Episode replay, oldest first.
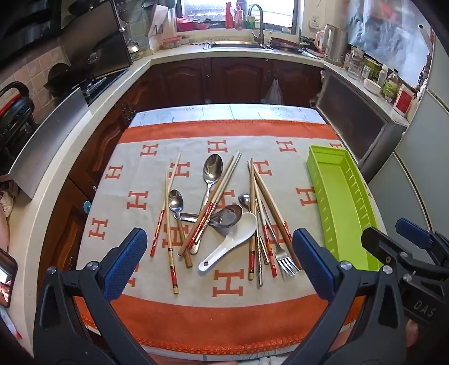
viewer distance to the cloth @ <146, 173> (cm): 36.6
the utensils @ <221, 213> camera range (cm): 28.7
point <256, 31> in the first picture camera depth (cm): 102.1
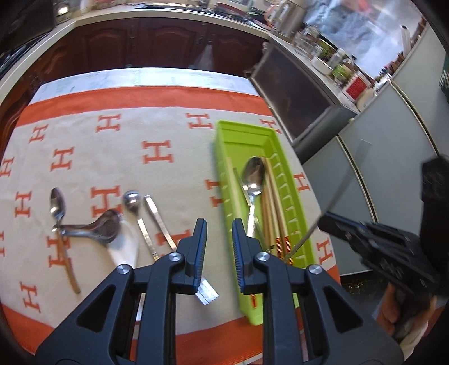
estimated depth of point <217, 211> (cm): 24.7
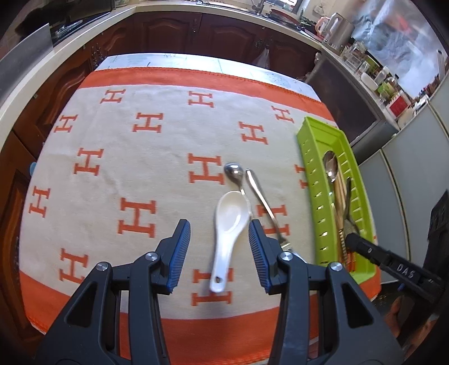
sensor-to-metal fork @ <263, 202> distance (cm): 22.7
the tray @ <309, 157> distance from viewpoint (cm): 26.1
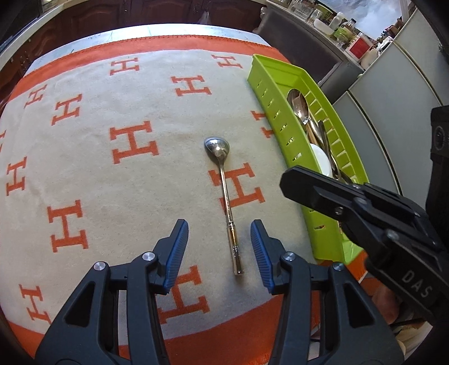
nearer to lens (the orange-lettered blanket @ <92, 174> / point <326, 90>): orange-lettered blanket @ <92, 174>
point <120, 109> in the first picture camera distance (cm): 55.9
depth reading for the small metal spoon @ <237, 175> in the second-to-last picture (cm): 23.5
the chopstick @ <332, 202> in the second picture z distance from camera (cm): 59.1
